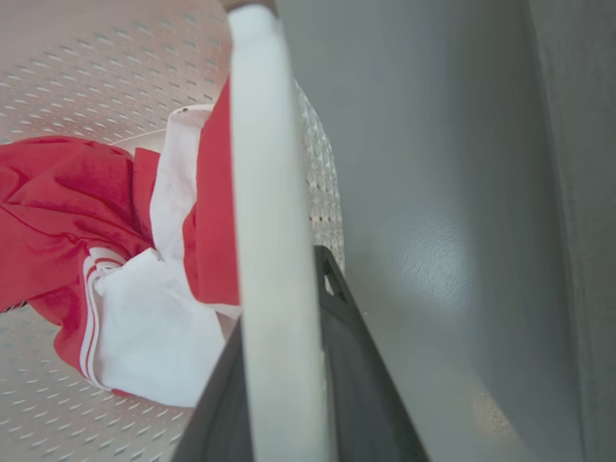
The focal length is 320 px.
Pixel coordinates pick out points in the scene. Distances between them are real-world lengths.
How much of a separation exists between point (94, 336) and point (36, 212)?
0.073 metres

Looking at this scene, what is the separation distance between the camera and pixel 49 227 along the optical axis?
0.512ft

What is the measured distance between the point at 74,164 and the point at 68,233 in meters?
0.041

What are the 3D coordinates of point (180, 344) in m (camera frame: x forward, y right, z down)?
(0.165, -0.069, 0.061)

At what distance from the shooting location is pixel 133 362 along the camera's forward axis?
6.53 inches

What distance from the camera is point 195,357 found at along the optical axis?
0.534ft

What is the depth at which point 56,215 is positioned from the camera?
0.516 ft

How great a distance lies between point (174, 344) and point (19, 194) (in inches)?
4.61

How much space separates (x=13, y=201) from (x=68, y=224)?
0.109ft

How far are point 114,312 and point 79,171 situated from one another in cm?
8.4

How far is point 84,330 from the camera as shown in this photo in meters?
0.163

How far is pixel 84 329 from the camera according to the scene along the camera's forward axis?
163 mm

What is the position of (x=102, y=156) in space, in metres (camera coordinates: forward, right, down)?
(0.181, -0.125, -0.045)

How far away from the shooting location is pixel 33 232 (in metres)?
0.156

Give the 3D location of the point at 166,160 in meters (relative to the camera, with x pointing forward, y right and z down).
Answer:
(0.159, -0.074, -0.037)

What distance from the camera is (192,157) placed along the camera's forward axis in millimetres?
160

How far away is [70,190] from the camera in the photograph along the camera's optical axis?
162 millimetres
